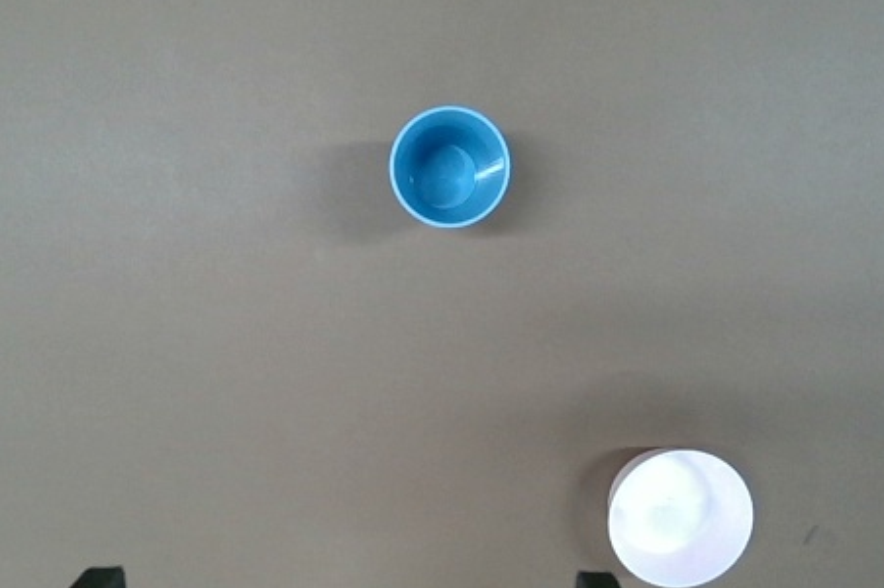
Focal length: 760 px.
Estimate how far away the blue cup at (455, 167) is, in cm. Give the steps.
Actual size ~ 8.7 cm
Edge pixels: (391, 167), (510, 167)
Size in the image = 510 - 391 = 119 px
Depth = focal length * actual size / size in the image = 760 * 8.7 / 119 = 55.6 cm
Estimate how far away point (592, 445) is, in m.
0.659
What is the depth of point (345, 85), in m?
0.620
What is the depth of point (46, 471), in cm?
67.0
